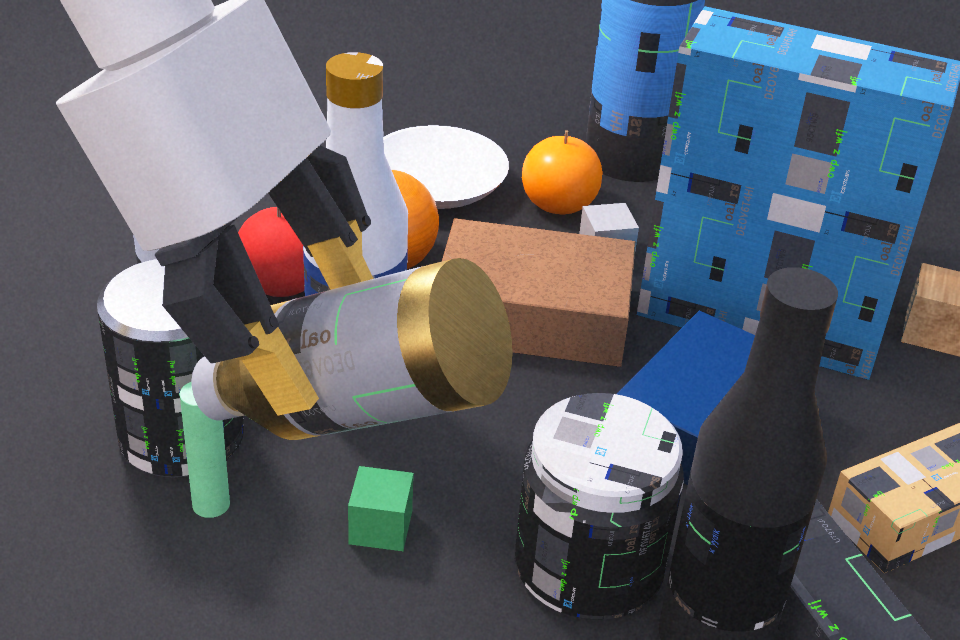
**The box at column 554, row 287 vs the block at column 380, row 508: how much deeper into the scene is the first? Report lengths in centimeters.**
Roughly 14.7 cm.

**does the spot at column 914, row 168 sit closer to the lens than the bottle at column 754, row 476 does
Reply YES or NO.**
NO.

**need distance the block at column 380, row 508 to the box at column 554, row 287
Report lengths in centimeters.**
Roughly 21.8 cm.

